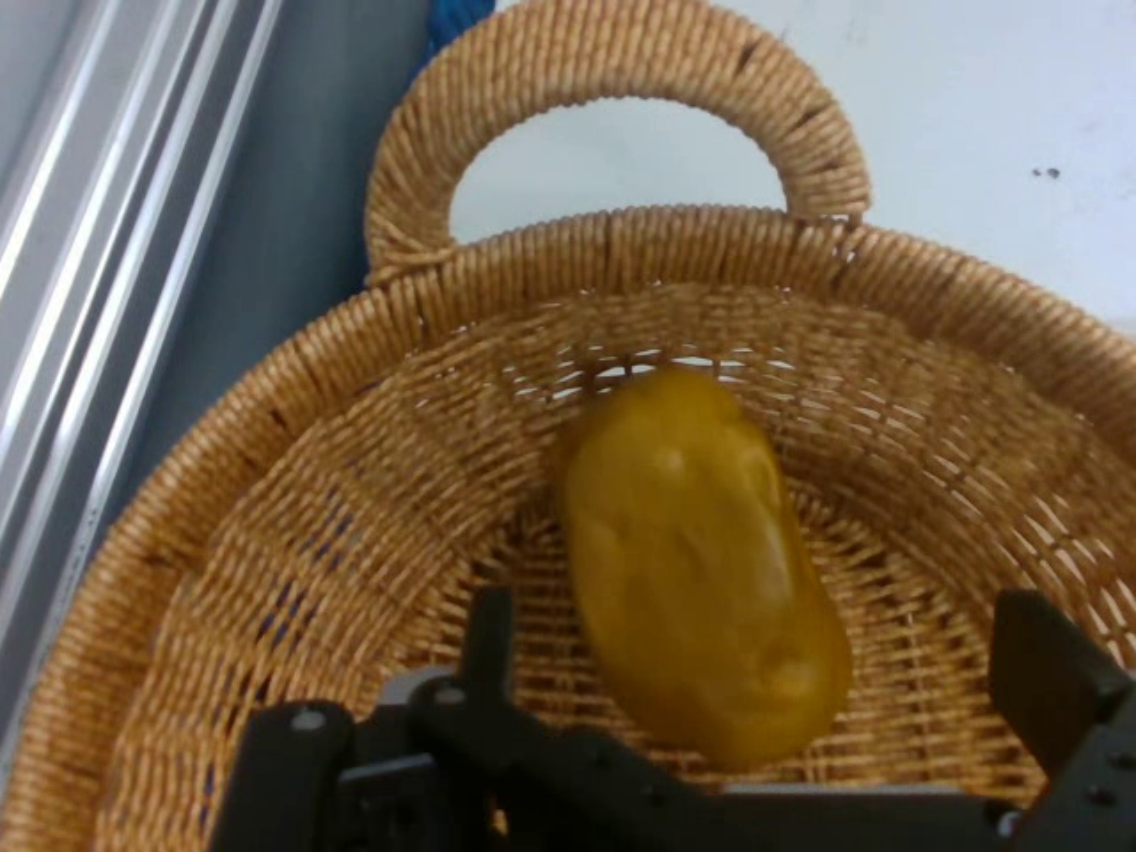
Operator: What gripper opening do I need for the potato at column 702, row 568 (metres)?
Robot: 0.050 metres
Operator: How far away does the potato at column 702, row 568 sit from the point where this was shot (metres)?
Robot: 0.221 metres
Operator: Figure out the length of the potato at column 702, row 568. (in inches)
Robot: 3.4 inches
